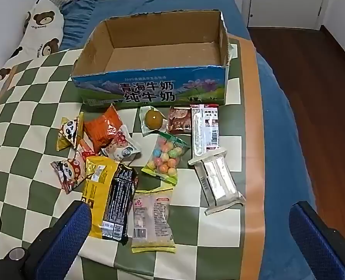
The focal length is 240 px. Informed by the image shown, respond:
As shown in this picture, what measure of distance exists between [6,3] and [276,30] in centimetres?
225.7

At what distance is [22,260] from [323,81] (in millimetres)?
2007

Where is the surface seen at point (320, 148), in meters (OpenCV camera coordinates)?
(0.908, 0.057, 1.270)

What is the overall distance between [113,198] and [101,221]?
0.050m

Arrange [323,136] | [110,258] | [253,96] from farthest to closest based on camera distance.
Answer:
[323,136]
[253,96]
[110,258]

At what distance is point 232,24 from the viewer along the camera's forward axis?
124.2cm

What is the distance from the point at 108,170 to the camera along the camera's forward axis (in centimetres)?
44.8

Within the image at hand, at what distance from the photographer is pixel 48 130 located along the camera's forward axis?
536mm

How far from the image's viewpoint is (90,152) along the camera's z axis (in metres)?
0.495

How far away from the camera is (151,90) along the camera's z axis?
47.5 centimetres

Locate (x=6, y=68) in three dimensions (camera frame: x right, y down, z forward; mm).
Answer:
(-979, -406, 1099)

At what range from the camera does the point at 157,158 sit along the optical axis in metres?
0.456

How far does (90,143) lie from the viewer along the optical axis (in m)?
0.510

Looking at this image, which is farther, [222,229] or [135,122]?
[135,122]

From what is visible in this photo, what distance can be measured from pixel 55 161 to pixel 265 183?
439 millimetres

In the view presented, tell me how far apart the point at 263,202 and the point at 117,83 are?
0.368 m

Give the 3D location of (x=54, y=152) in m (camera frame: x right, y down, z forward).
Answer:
(-0.275, 0.030, 0.508)

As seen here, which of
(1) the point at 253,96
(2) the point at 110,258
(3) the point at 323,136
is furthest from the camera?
(3) the point at 323,136

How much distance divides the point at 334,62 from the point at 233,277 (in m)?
2.074

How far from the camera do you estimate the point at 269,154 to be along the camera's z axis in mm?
454

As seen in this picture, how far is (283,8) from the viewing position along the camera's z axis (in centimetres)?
176.8

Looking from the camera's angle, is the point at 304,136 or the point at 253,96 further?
the point at 304,136

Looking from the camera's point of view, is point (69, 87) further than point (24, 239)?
Yes
